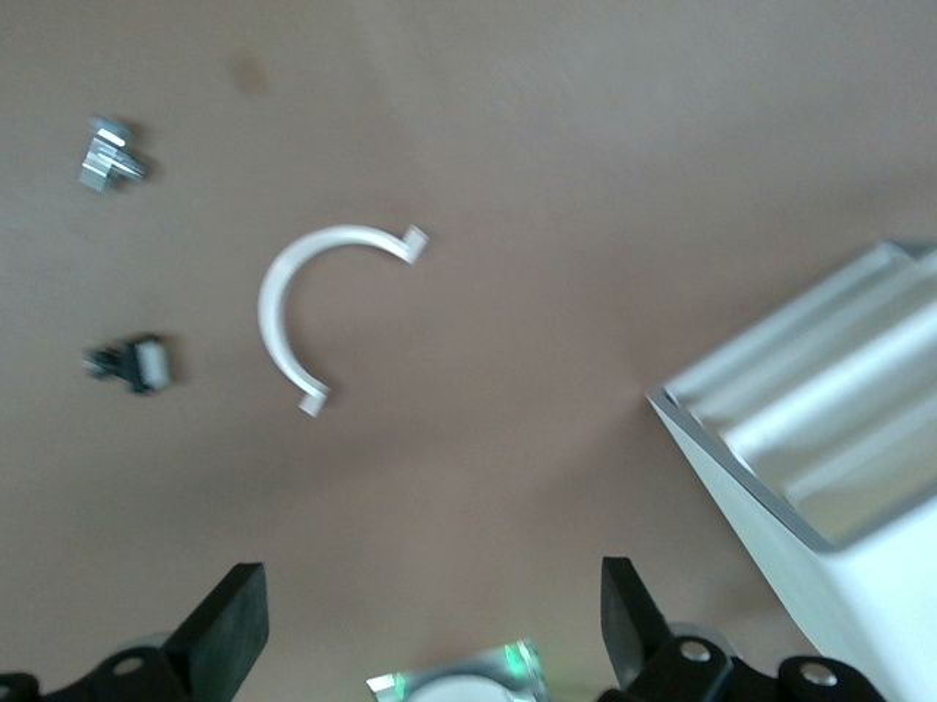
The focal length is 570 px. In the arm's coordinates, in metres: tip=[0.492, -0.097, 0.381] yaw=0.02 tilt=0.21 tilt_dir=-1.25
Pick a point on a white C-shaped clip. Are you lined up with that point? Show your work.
White C-shaped clip: pixel (303, 249)
Going straight down, the gripper lands at: (436, 308)
Gap right in the picture ≈ -0.115 m
Gap up in the picture ≈ 0.058 m
Picture right, in the arm's axes = (cos(yaw), sin(yaw)) = (cos(0.02), sin(0.02)) = (1.000, 0.020)
Picture up, in the arm's axes = (-sin(yaw), cos(yaw)) = (-0.020, 1.000)
Move = gap right * picture right + gap up * picture up = -0.115 * (1.000, 0.020) + 0.058 * (-0.020, 1.000) = (-0.116, 0.056) m
Target = tip + move = (0.492, -0.097) + (-0.116, 0.056) = (0.376, -0.041) m
Length of the move = sqrt((-0.116)^2 + 0.056^2) = 0.129 m
Lined up (within 0.02 m)? 0.129 >= 0.02, so no
